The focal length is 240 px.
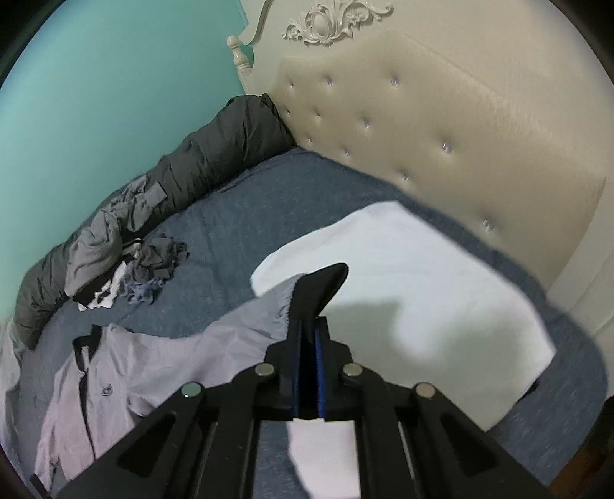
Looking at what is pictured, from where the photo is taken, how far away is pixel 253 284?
0.350m

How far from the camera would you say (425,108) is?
11.15 inches

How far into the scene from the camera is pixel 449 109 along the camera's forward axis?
0.246m

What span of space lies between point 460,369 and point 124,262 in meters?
0.892

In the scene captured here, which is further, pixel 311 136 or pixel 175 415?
pixel 311 136

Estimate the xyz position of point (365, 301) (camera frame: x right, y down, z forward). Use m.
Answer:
(0.061, 0.040, 0.234)

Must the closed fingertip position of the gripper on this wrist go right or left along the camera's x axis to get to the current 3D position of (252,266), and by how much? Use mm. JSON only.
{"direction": "left", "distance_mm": 110}

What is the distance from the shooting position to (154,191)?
2.280 ft

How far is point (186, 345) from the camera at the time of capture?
368 millimetres

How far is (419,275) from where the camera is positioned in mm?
219

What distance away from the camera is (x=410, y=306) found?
0.206 meters

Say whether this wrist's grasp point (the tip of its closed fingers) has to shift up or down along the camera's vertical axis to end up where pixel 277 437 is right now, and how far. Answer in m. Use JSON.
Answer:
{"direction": "down", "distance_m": 0.187}

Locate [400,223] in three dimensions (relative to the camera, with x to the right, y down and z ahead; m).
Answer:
(0.117, -0.048, 0.272)

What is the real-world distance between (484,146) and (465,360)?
0.289 meters

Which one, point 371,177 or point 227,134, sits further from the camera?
point 227,134

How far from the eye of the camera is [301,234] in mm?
485

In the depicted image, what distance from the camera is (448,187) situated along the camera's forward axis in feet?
1.127

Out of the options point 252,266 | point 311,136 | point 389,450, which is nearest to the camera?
point 389,450

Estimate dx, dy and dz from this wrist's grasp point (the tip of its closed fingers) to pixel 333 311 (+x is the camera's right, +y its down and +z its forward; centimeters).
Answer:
(2.8, 1.6, 11.8)

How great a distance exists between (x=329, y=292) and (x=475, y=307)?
148mm

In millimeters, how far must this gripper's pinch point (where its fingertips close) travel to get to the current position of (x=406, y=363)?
110

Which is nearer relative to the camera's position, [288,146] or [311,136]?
[311,136]

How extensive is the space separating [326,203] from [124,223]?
2.343 ft

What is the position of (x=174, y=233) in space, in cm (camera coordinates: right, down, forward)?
(-42.9, -9.4, 68.1)

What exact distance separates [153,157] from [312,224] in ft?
3.042

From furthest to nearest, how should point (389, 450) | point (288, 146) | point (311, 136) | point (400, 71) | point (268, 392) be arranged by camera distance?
point (288, 146) → point (311, 136) → point (400, 71) → point (268, 392) → point (389, 450)

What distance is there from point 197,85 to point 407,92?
0.981 meters
